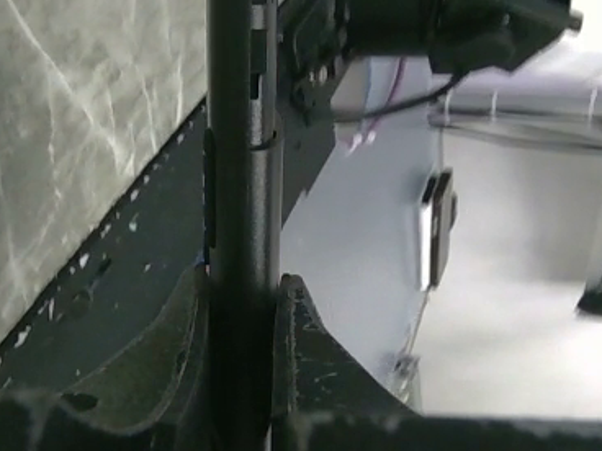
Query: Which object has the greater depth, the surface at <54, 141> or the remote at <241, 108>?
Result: In this photo, of the surface at <54, 141> and the remote at <241, 108>, the more distant one is the surface at <54, 141>.
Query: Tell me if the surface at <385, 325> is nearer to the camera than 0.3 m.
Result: no
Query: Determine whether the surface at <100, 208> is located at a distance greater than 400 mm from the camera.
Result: no
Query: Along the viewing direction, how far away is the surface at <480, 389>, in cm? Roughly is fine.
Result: The camera sees the surface at <480, 389> at a depth of 132 cm.
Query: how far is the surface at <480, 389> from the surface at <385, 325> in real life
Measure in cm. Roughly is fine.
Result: From the surface at <385, 325> to the surface at <480, 389> it is 70 cm.
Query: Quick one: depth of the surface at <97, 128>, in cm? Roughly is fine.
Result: The distance from the camera to the surface at <97, 128> is 25 cm.
